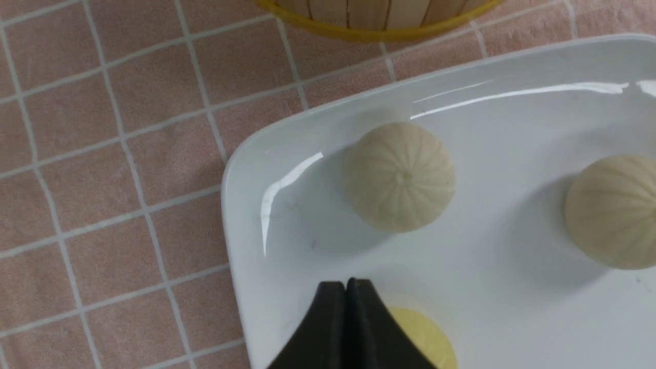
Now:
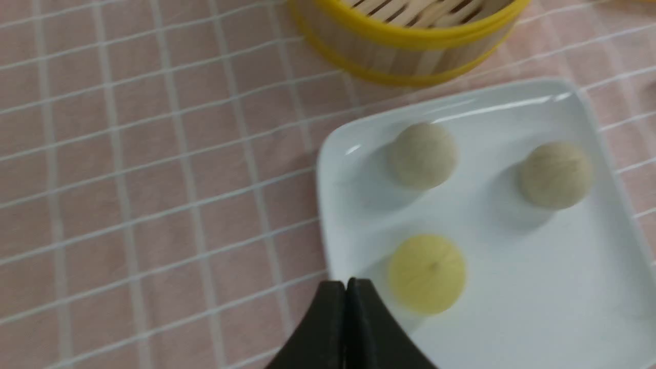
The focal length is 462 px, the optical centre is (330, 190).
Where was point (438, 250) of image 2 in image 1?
hidden
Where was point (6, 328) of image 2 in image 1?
out of view
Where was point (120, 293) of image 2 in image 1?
out of view
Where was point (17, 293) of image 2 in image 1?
out of view
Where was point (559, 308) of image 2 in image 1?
out of view
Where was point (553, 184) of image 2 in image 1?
[621, 238]
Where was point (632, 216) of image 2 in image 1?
out of view
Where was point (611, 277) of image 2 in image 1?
out of view
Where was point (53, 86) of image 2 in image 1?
out of view
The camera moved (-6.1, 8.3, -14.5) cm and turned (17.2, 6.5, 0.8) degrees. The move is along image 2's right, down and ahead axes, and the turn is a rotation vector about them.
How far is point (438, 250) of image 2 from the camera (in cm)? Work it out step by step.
Match in image 1: hidden, so can't triangulate
Depth by eye ≈ 31.3 cm
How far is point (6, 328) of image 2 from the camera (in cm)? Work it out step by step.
Match in image 1: out of view, so can't triangulate
Depth by eye ≈ 32.2 cm
